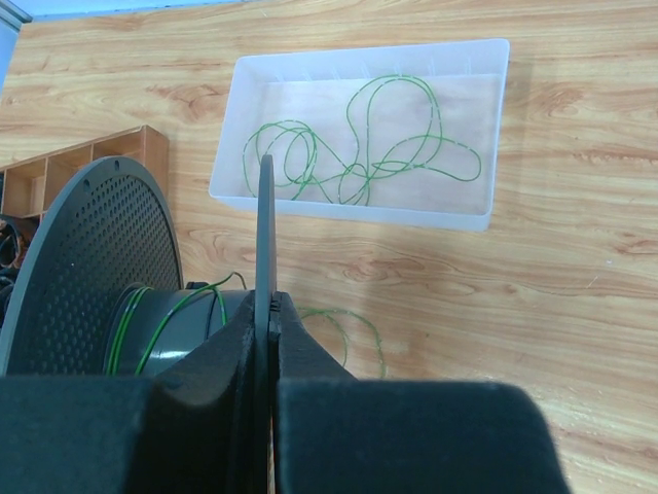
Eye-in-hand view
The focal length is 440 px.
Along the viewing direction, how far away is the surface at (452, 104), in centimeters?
47.8 cm
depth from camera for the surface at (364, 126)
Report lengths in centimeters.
50.2 cm
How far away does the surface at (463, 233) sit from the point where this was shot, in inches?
17.8 in
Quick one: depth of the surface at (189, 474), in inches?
1.9 in
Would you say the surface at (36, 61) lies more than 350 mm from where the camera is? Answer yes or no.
Yes
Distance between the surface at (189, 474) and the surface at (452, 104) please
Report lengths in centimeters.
48.6 cm
